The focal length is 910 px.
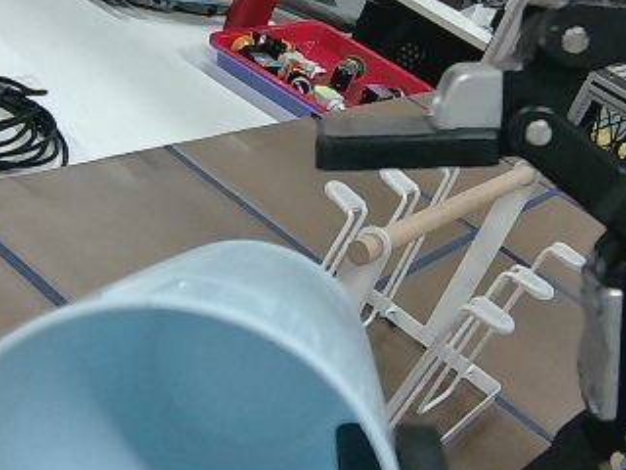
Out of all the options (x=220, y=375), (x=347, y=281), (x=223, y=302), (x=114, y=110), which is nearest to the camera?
(x=223, y=302)

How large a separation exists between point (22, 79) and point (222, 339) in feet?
2.875

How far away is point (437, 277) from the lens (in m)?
0.835

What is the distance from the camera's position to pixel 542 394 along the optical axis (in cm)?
74.7

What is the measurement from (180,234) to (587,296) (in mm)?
567

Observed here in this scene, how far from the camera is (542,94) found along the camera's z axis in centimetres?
17.6

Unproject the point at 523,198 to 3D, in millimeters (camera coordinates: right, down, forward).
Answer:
(151, -26, 647)

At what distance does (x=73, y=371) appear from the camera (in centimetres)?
18.6

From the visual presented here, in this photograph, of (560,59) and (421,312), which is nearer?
(560,59)

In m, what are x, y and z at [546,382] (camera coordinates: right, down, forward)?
(0.195, 0.123, 0.767)

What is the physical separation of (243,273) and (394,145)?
38 millimetres

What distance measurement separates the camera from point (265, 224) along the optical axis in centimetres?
80.2

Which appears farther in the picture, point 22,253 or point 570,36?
point 22,253

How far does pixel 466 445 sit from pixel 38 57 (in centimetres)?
69.5

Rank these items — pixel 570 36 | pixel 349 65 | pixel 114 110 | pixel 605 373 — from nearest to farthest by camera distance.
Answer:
pixel 570 36 → pixel 605 373 → pixel 114 110 → pixel 349 65

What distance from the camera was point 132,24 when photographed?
1.265 meters

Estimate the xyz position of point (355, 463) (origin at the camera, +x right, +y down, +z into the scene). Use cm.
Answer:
(0.7, 3.6, 14.6)

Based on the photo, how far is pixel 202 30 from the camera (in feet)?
4.432

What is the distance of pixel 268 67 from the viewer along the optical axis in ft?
4.093

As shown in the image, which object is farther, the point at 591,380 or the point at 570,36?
the point at 591,380

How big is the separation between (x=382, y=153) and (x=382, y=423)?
5.6 cm

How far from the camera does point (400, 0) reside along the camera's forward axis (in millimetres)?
2052
